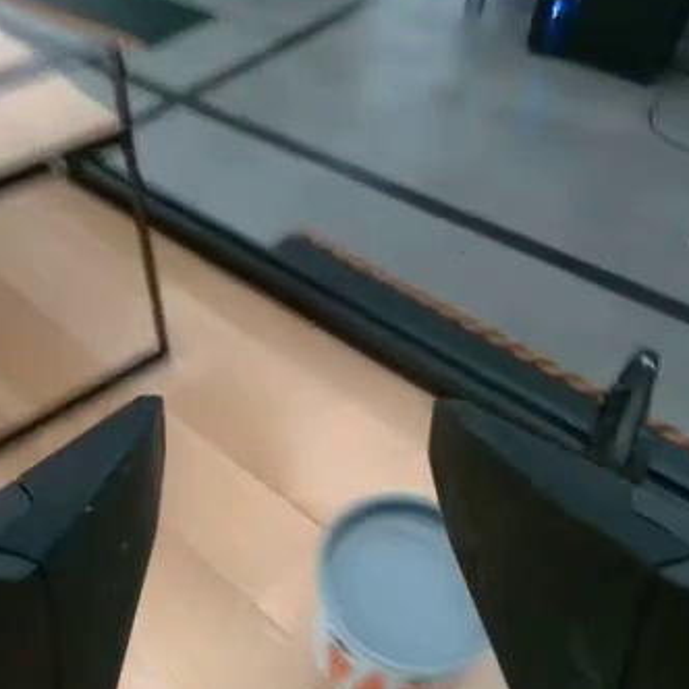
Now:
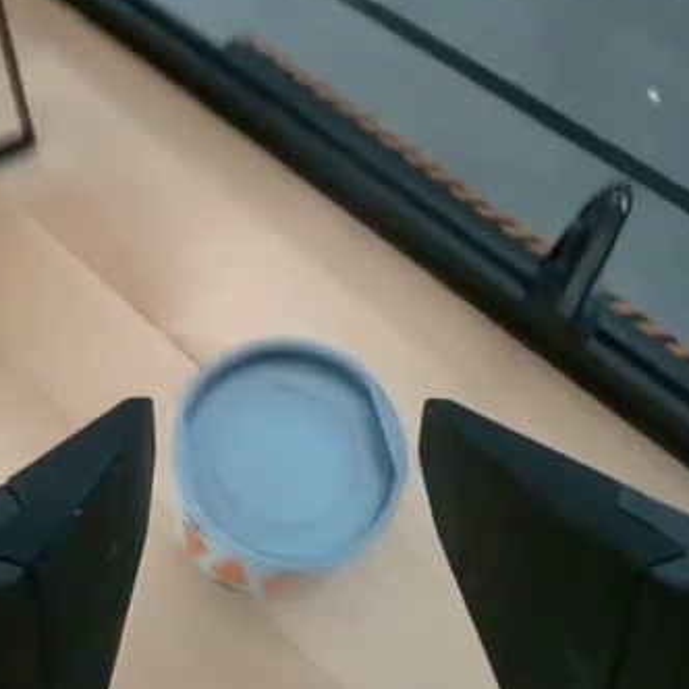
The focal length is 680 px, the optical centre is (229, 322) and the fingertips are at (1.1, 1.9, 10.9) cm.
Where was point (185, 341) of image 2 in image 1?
[308, 507]
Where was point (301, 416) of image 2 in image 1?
[414, 559]
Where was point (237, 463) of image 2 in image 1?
[369, 597]
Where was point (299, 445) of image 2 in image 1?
[416, 578]
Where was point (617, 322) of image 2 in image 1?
[670, 457]
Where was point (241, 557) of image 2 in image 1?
[383, 668]
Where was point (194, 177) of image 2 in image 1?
[293, 370]
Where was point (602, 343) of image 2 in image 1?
[659, 482]
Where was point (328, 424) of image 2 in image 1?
[437, 564]
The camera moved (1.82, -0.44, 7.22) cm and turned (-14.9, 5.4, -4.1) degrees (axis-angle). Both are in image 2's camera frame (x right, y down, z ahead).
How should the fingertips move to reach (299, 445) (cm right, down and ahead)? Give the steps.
In image 1: (416, 578)
Lens distortion: small
Without the rotation = (416, 578) rotated by (14.9, -5.4, 4.1) degrees = (328, 397)
Parallax in y = 397 - 445 = -48 px
Pixels from centre = 397 - 322 = 75 px
Depth = (focal length × move down - pixels from centre × move ahead) / parallax = (680 × (-0.44) - 75 × 7.22) / (-48) = (-299.2 - 541.5) / (-48) = -840.7 / (-48) = 17.5 cm
Right of the camera = (x - centre x) × depth / focal length = (299 - 229) × 17.5 / 680 = 1.8 cm
Down from the camera = (y - centre y) × depth / focal length = (445 - 322) × 17.5 / 680 = 3.2 cm
Offset = (right, down, depth) - fingertips = (1.8, 3.2, 17.5) - (1.1, 1.9, 10.9) = (0.7, 1.3, 6.6) cm
Would the fingertips close on that exact spot? no
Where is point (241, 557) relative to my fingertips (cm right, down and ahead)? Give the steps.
In image 1: (383, 668)
Lens distortion: small
Without the rotation = (383, 668) rotated by (14.9, -5.4, 4.1) degrees = (289, 471)
Parallax in y = 471 - 557 = -86 px
Pixels from centre = 471 - 322 = 149 px
Depth = (focal length × move down - pixels from centre × move ahead) / parallax = (680 × (-0.44) - 149 × 7.22) / (-86) = (-299.2 - 1075.78) / (-86) = -1374.98 / (-86) = 16.0 cm
Right of the camera = (x - centre x) × depth / focal length = (241 - 229) × 16.0 / 680 = 0.3 cm
Down from the camera = (y - centre y) × depth / focal length = (557 - 322) × 16.0 / 680 = 5.5 cm
Offset = (right, down, depth) - fingertips = (0.3, 5.5, 16.0) - (1.1, 1.9, 10.9) = (-0.8, 3.6, 5.1) cm
Would the fingertips close on that exact spot? no
